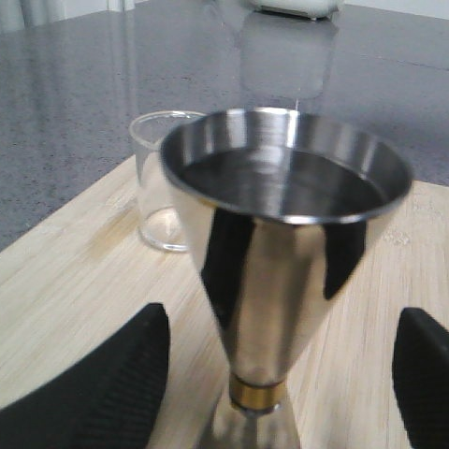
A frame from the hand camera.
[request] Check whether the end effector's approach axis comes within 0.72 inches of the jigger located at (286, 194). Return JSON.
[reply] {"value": false}
